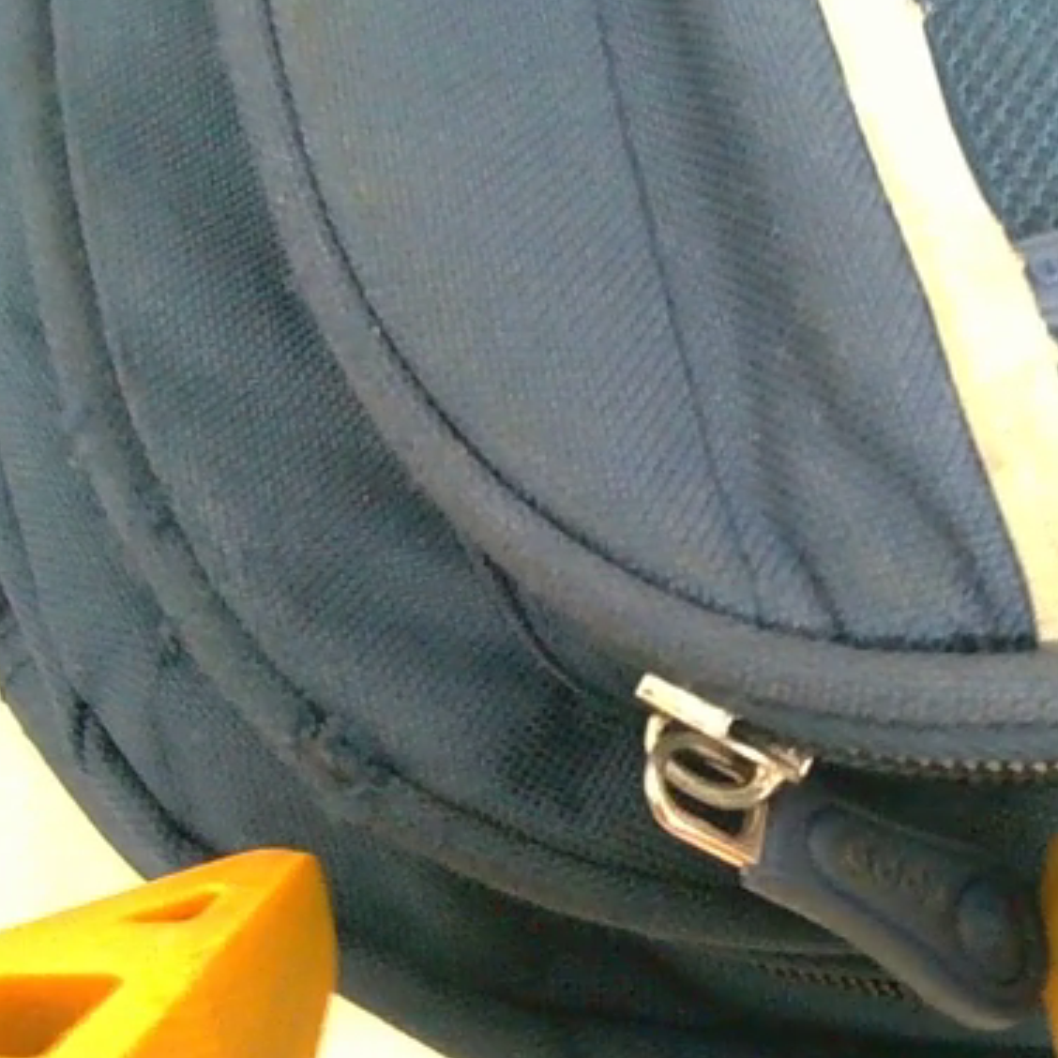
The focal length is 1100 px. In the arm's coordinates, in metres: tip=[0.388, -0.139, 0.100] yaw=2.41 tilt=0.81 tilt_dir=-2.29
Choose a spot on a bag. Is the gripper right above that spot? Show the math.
Bag: pixel (415, 285)
Where the gripper would land: (673, 888)
Error right in the image ≈ -0.019 m
Error up in the image ≈ 0.042 m
Image right, in the arm's axes = (cos(yaw), sin(yaw)) = (cos(2.41), sin(2.41)) = (-0.744, 0.668)
Image up, in the arm's axes = (-sin(yaw), cos(yaw)) = (-0.668, -0.744)
Move = error right × image right + error up × image up = -0.019 × (-0.744, 0.668) + 0.042 × (-0.668, -0.744) = (-0.014, -0.044) m
Target = tip + move = (0.388, -0.139) + (-0.014, -0.044) = (0.374, -0.183) m
Length of the move = √((-0.014)² + (-0.044)²) = 0.046 m
Lined up (within 0.02 m)? 0.046 ≥ 0.02, so no
